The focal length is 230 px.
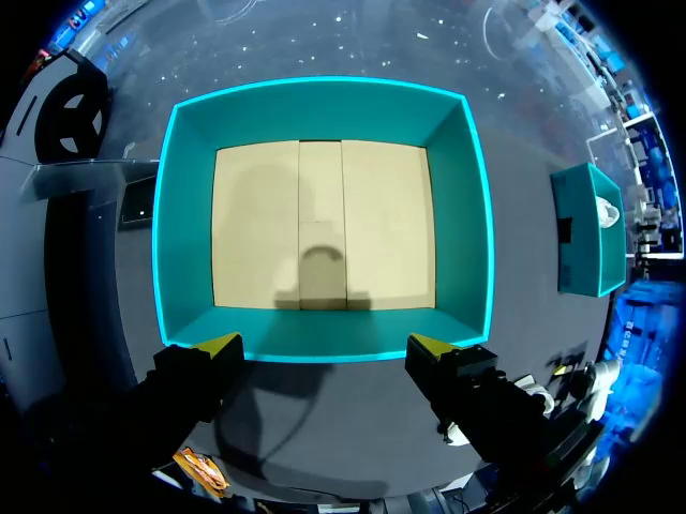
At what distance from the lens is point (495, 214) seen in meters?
0.345

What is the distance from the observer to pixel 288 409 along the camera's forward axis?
1.107ft

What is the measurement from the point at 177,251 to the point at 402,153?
36.0cm

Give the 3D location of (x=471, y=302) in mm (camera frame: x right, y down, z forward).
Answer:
(166, 57, 237)

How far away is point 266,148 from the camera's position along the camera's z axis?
32.5cm

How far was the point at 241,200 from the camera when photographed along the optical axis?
0.326 m

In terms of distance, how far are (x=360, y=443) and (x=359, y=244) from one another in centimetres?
40.0

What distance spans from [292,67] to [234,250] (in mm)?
368

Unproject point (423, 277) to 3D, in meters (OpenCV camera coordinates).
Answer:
(0.140, 0.034, 0.338)

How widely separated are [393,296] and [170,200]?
0.337m

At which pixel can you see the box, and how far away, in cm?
(323,107), 24.6 cm

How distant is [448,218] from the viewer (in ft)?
0.959

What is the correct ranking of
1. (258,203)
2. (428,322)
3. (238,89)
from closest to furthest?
(238,89) < (428,322) < (258,203)

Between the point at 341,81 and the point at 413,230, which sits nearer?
the point at 341,81

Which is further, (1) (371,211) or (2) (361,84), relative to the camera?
(1) (371,211)

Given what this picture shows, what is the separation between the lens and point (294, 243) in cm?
33.0

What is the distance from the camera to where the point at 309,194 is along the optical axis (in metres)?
0.330

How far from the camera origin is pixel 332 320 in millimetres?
290
